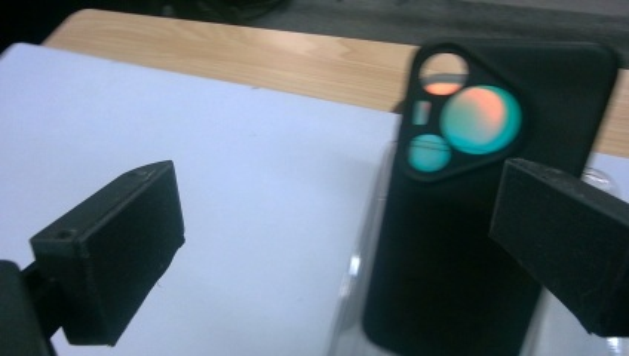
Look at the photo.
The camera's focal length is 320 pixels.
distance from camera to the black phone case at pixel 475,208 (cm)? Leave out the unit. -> 14.6
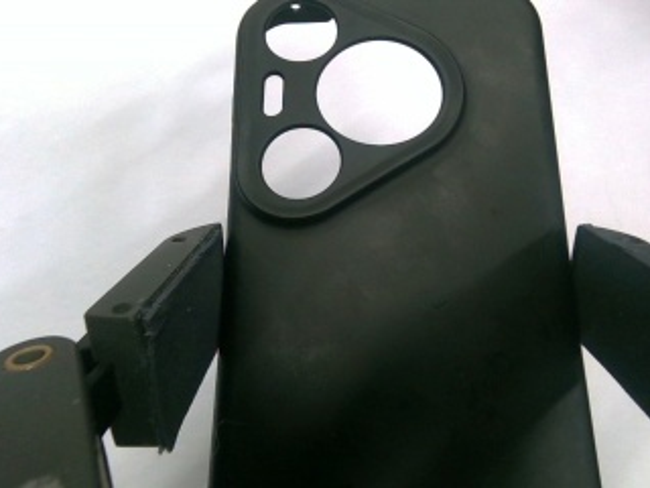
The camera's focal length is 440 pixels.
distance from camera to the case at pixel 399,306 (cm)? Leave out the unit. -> 8.7
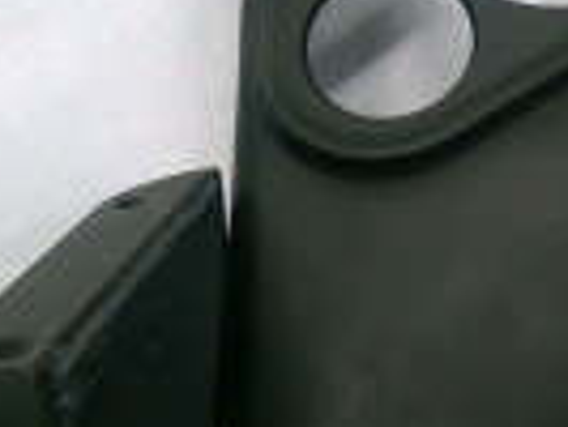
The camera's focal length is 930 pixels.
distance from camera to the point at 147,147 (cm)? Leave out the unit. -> 11.6
